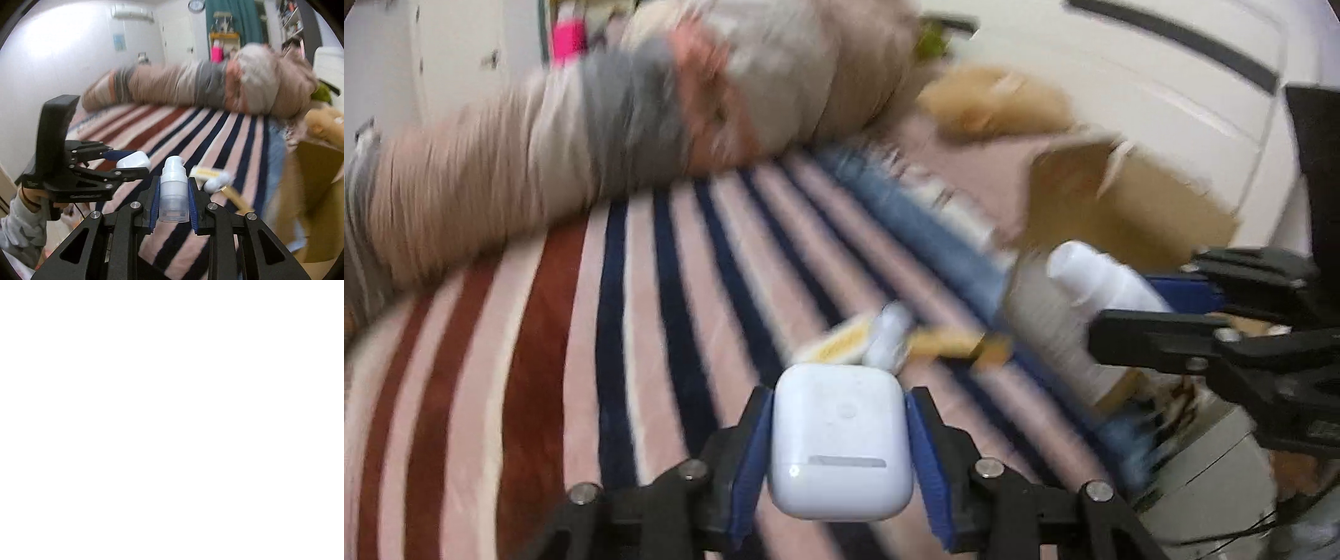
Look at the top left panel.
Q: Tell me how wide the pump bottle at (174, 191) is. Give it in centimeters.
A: about 2.5 centimeters
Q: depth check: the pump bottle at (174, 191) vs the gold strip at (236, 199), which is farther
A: the gold strip
